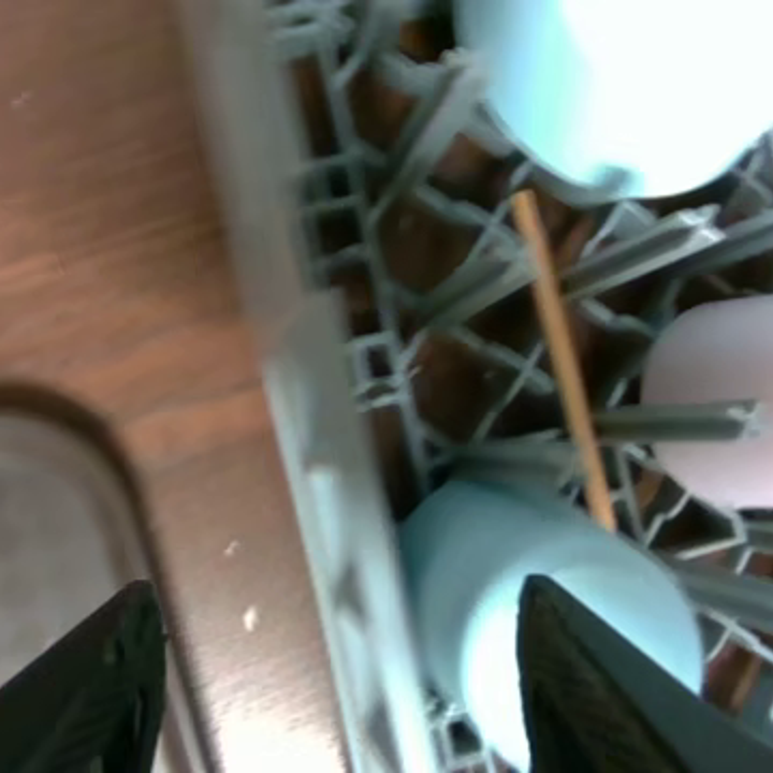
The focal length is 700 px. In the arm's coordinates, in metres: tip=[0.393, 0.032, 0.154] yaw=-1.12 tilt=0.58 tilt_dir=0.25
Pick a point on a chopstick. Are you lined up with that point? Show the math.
Chopstick: at (567, 368)
Going straight down, the gripper lands at: (268, 540)
Offset right in the picture ≈ 0.101 m
Offset up in the picture ≈ 0.061 m
Picture right, in the arm's axes = (cos(yaw), sin(yaw)) = (cos(-1.12), sin(-1.12)) = (0.436, -0.900)
Picture up, in the arm's axes = (-sin(yaw), cos(yaw)) = (0.900, 0.436)
Move = offset right × picture right + offset up × picture up = 0.101 × (0.436, -0.900) + 0.061 × (0.900, 0.436) = (0.099, -0.064) m
New position = tip + move = (0.393, 0.032) + (0.099, -0.064) = (0.492, -0.032) m
Length of the move = √(0.099² + (-0.064)²) = 0.118 m
Lined up (within 0.02 m)? 0.118 ≥ 0.02, so no
